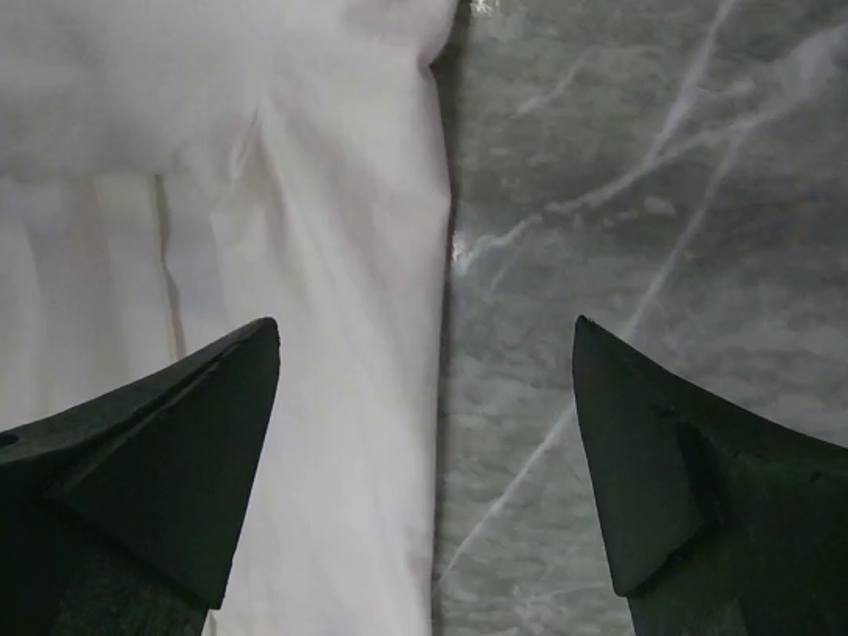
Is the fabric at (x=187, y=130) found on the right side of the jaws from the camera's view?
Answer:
no
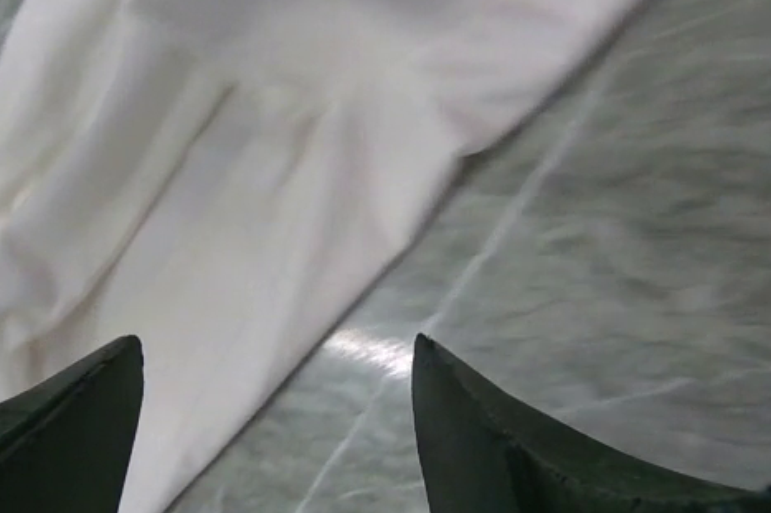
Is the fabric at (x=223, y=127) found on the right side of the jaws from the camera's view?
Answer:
no
